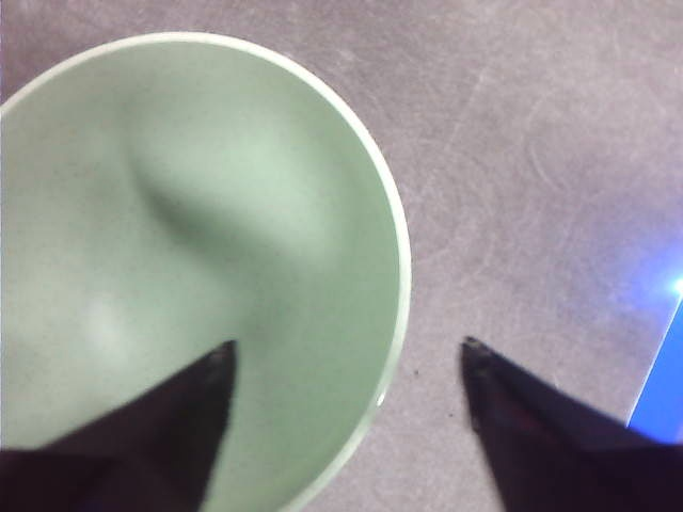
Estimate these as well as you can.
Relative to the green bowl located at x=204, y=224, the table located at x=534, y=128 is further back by 3.6 centimetres.
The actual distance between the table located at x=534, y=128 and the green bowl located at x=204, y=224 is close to 17.7 centimetres.
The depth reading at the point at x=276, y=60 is 14.9 centimetres.
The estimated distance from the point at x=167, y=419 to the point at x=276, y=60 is 10.8 centimetres.
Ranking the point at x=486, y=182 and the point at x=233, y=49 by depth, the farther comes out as the point at x=486, y=182.
